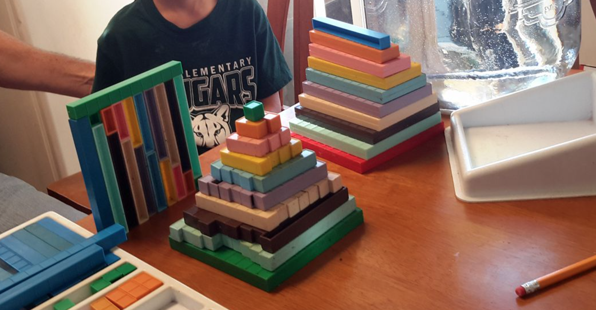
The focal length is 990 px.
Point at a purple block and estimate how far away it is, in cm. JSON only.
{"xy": [364, 102], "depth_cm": 83.3}
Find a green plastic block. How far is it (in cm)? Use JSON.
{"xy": [257, 270], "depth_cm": 70.6}
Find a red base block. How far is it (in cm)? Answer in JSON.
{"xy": [373, 161], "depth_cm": 83.1}
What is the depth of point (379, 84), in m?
0.827
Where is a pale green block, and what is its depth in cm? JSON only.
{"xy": [359, 144], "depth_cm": 83.5}
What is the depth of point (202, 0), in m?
1.120
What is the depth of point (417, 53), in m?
0.932
